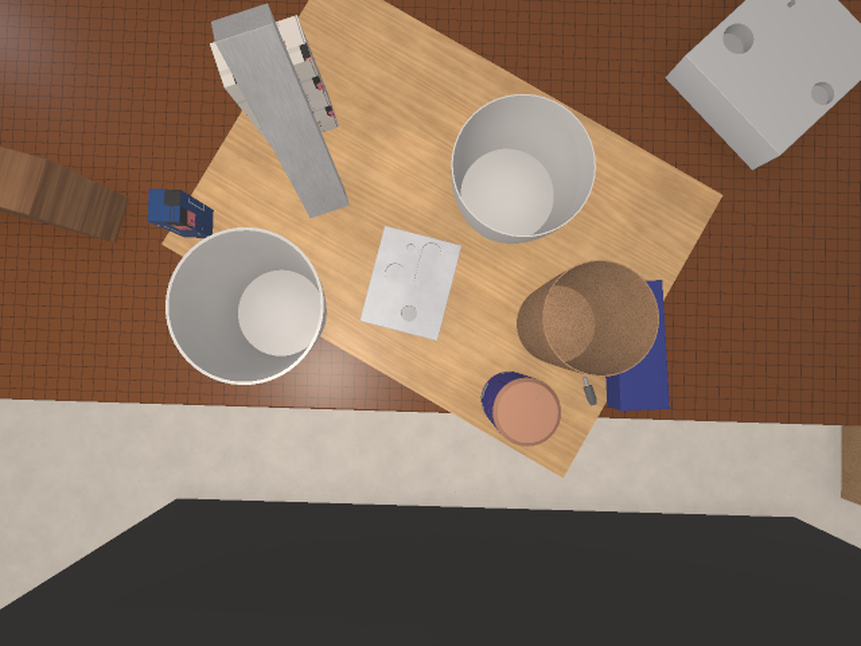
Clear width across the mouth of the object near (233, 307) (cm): 14
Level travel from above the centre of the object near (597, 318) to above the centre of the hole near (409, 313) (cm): 17
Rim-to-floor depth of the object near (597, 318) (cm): 16
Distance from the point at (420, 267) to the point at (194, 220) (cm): 25
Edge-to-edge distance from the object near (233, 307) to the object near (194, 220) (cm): 5
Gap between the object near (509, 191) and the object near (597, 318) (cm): 4
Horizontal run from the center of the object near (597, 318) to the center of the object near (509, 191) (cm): 16
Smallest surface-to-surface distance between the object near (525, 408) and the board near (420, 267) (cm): 8
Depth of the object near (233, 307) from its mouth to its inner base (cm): 13
